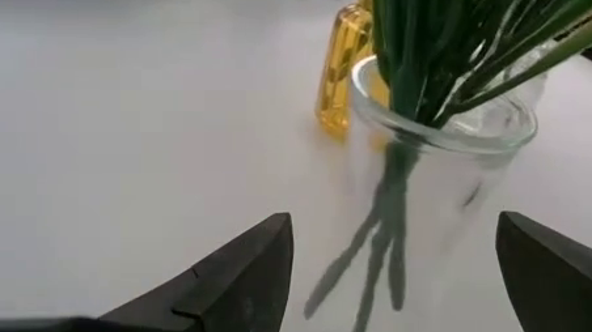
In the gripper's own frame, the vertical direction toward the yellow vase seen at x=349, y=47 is up.
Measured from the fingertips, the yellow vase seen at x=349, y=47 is 20.2 centimeters away.
